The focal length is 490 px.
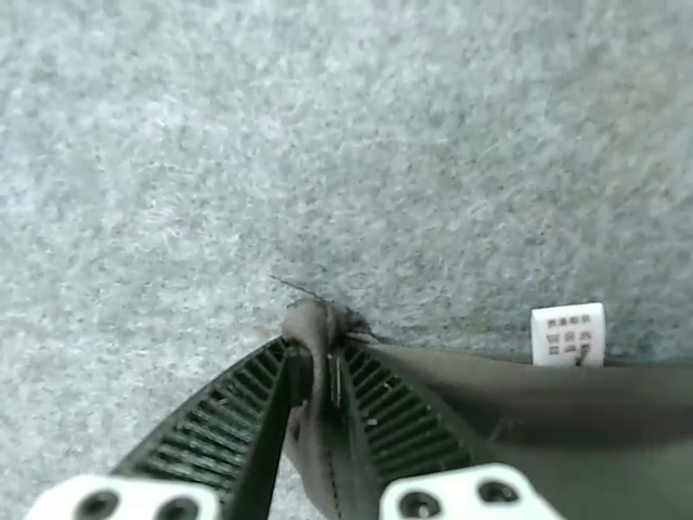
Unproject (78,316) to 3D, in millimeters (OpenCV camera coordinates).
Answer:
(-64, 15, 124)

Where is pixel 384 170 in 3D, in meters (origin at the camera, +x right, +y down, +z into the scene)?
(0.011, -0.018, 0.106)

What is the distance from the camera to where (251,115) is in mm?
105

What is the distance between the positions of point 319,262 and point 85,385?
2.84 inches

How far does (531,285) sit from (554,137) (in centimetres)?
3.2

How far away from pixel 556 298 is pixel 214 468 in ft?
0.261

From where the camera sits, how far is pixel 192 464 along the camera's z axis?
3.26 inches

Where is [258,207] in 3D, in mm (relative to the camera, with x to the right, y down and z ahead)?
(-17, -11, 111)

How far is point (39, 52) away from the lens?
4.13 inches

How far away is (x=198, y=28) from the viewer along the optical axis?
0.101m

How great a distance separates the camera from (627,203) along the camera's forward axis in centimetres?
10.4

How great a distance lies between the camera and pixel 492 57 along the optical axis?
97 mm

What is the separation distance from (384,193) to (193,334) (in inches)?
2.31

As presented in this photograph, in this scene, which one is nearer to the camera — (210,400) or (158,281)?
(210,400)

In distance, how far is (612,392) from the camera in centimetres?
11.0

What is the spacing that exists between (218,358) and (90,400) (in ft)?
0.127

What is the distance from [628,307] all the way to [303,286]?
0.240ft

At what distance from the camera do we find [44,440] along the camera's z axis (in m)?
0.138

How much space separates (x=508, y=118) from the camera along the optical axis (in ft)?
0.330
